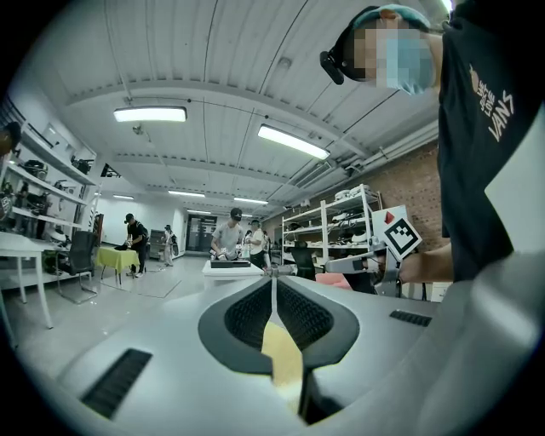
Quick one: depth of pixel (338, 217)?
[a] 0.30 metres
[b] 2.46 metres
[c] 0.61 metres
[d] 1.22 metres
b
From the viewpoint of this shot, is pixel (259, 188) under 7 metres away?
[a] Yes
[b] No
a
Pixel (189, 111) — depth?
[a] 0.92 metres
[b] 0.57 metres
[c] 1.49 metres
c
